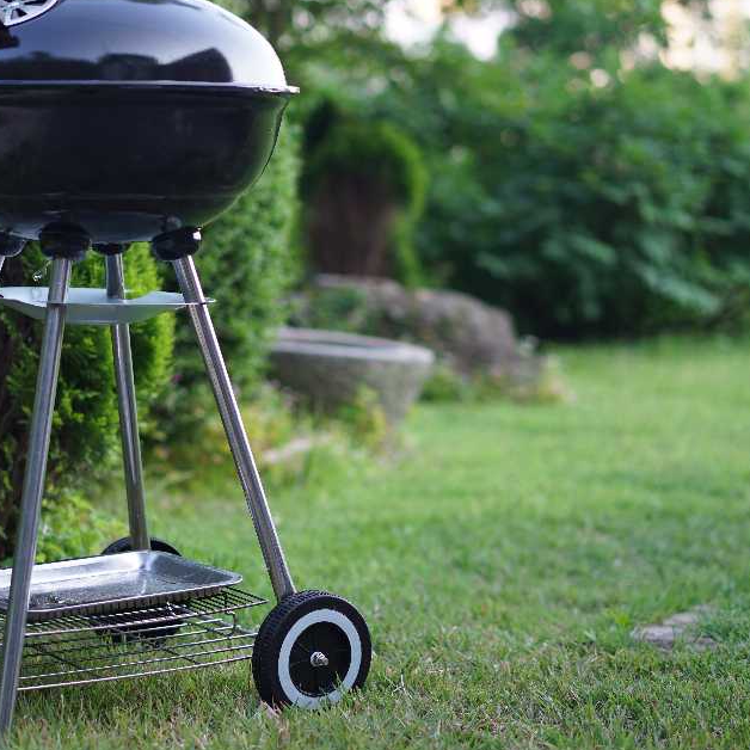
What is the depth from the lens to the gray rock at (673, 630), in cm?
337.5
